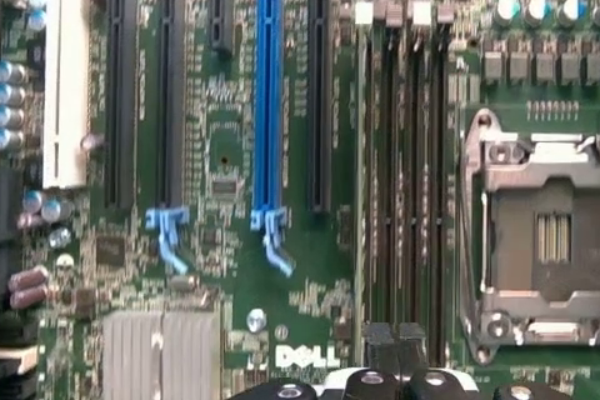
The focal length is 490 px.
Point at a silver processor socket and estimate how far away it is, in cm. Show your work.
Pixel: (555, 230)
Endpoints: (559, 134), (559, 344)
Size in the image = 344 - 134 = 210 px
Real size ~ 8.5 cm
Depth = focal length * real size / size in the image = 490 * 8.5 / 210 = 19.8 cm
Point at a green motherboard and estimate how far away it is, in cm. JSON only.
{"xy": [221, 255], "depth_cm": 20.5}
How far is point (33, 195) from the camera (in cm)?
19.8
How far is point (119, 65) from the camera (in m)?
0.199
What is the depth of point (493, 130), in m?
0.204
